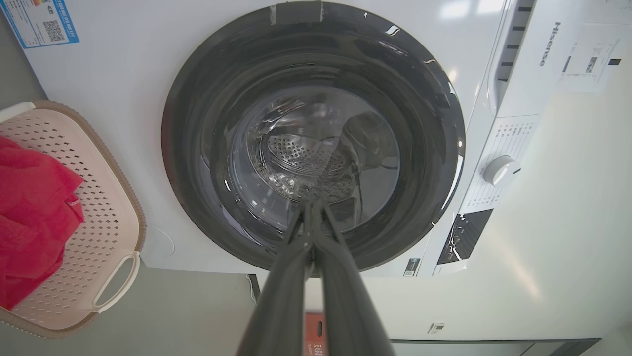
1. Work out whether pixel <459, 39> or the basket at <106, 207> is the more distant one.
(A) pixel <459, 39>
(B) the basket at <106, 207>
(B)
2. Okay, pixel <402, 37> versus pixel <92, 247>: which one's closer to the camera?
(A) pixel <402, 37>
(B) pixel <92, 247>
(A)
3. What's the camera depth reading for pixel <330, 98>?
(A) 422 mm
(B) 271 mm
(A)
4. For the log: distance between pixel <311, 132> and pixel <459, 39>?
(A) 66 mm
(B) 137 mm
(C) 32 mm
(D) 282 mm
(D)
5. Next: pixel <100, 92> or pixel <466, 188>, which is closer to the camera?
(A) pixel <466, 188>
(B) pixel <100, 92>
(B)
